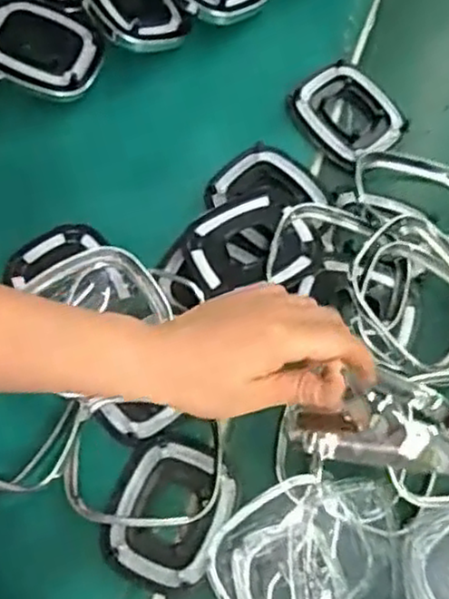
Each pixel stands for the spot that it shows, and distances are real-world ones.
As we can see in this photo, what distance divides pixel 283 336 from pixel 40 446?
9.72 inches

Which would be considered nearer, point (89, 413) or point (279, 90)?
point (89, 413)

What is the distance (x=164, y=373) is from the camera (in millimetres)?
390

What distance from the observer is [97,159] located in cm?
66.4

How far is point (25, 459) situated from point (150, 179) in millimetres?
287

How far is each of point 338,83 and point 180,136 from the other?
16.3cm

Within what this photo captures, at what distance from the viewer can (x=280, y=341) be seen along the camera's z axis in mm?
403

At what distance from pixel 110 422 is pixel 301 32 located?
0.42 m

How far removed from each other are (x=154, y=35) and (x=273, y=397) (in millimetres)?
415

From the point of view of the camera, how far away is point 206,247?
1.926ft

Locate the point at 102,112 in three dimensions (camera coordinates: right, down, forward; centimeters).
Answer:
(-11.8, -17.9, 66.0)

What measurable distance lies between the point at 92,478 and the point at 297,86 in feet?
1.32

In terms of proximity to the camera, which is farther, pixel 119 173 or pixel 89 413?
pixel 119 173

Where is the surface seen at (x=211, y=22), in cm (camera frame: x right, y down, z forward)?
(-1.3, -27.2, 67.3)

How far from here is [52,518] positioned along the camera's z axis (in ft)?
1.76

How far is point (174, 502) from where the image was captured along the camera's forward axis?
0.54 m

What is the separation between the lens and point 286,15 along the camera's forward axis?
2.255 ft

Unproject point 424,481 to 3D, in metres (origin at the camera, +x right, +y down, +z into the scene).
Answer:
(0.156, 0.142, 0.547)

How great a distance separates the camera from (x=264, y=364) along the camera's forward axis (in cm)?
39.8

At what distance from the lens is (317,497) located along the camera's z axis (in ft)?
1.64
